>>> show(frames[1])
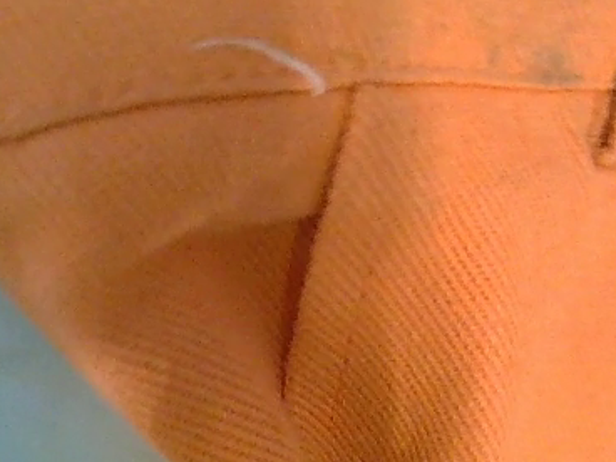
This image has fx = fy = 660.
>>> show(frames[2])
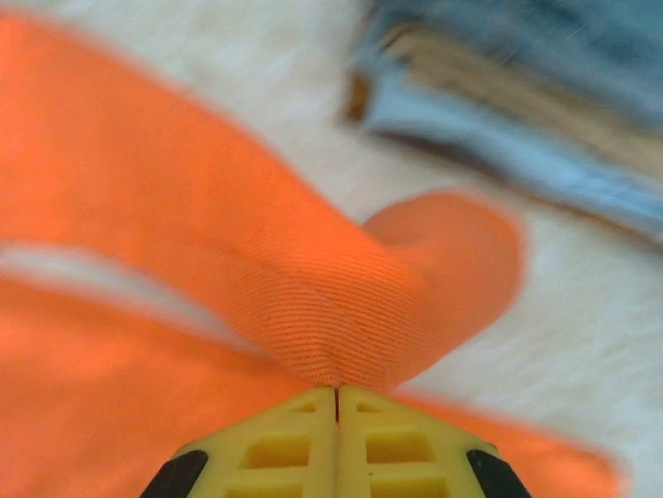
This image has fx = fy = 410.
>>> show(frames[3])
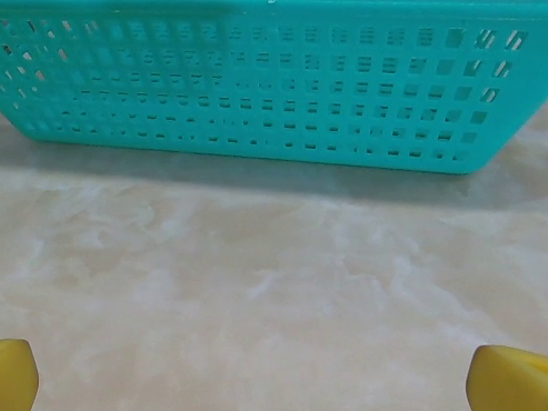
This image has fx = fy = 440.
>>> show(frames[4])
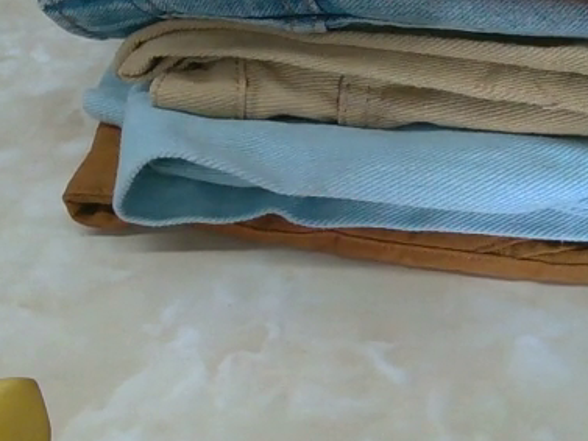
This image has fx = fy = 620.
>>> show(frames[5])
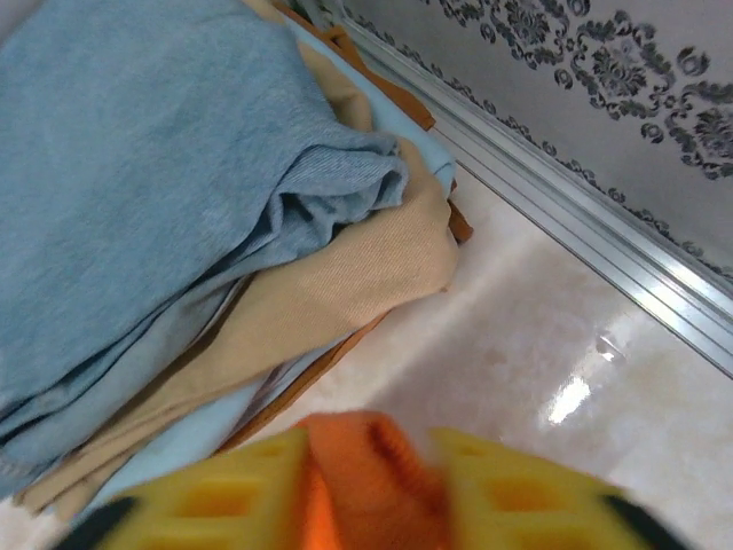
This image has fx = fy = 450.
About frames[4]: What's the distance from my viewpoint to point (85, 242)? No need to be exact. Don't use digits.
Two hundred thirty-five millimetres
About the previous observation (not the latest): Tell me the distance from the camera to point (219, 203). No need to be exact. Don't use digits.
Two hundred eighteen millimetres
